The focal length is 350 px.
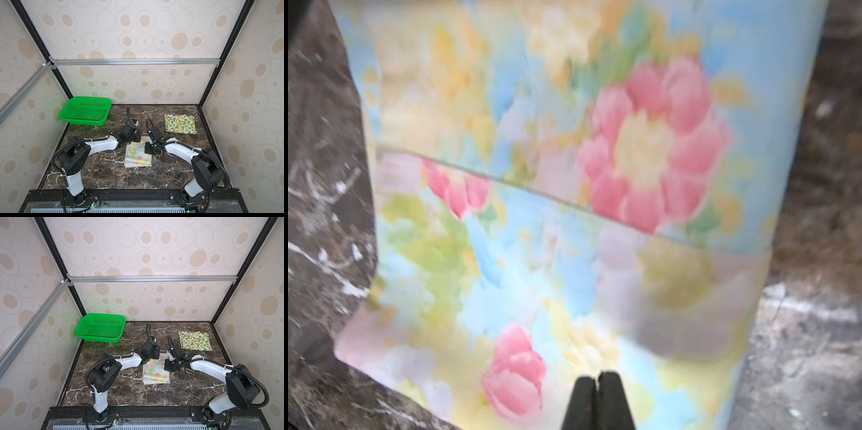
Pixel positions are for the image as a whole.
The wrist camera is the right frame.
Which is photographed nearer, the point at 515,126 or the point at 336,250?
the point at 515,126

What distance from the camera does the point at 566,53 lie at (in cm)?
10.9

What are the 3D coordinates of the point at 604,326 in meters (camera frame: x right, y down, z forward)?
(0.011, 0.037, 0.126)

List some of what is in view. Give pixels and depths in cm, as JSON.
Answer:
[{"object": "floral skirt", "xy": [586, 146], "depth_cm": 11.3}]

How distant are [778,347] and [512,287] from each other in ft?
0.335

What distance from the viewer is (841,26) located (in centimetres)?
9.1

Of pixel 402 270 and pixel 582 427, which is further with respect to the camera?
pixel 402 270

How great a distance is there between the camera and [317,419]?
325 millimetres

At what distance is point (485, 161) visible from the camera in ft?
0.436

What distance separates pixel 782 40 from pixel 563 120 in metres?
0.066

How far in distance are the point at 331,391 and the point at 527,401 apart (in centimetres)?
23.4

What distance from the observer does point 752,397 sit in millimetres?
132

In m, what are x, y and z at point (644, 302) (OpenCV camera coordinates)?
(0.024, 0.027, 0.117)

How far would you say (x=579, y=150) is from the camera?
0.375ft

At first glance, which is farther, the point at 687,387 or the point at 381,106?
the point at 381,106

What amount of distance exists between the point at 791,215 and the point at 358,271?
24.9cm

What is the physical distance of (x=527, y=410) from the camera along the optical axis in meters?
0.153

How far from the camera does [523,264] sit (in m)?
0.136
